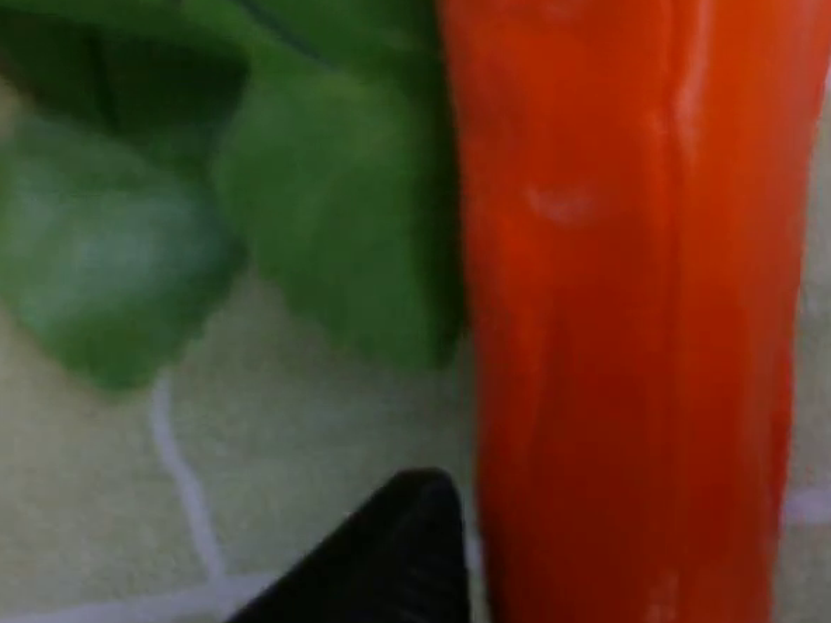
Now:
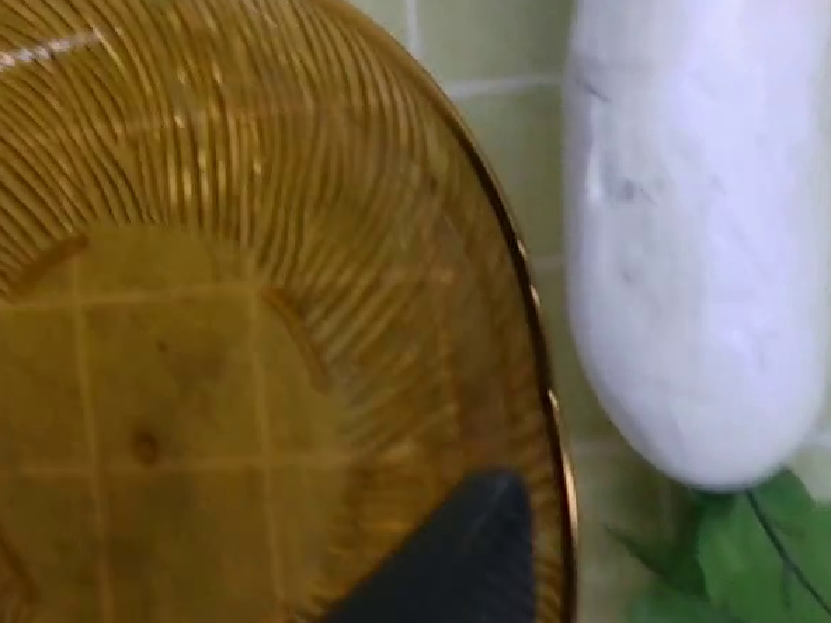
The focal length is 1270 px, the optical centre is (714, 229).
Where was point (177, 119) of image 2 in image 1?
out of view
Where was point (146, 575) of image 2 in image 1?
out of view
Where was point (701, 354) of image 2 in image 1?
out of view
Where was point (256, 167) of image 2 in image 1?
out of view
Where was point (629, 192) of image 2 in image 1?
out of view
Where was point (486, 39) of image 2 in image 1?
out of view
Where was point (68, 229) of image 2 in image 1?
out of view
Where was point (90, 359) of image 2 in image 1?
out of view
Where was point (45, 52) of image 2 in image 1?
out of view
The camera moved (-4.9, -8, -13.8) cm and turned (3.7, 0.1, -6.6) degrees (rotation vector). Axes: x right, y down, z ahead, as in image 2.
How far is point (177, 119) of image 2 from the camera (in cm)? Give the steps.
Same point in image 1: out of view, so can't triangulate
Depth ≈ 29.2 cm
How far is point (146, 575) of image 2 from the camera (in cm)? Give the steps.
Same point in image 1: out of view, so can't triangulate
Depth ≈ 30.2 cm
